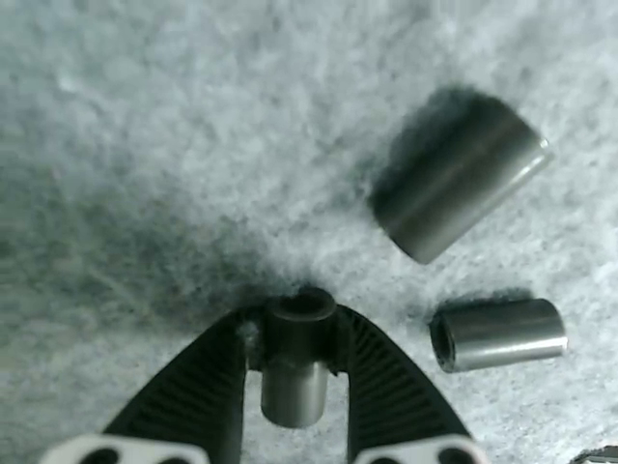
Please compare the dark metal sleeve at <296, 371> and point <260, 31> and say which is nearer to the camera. Point <260, 31>.
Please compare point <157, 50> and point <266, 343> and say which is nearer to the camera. Point <157, 50>.
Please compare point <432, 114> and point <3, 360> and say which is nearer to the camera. Point <432, 114>.
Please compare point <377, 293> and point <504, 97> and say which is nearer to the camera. Point <504, 97>.
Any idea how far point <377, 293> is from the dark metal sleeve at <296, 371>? 3.1 cm.
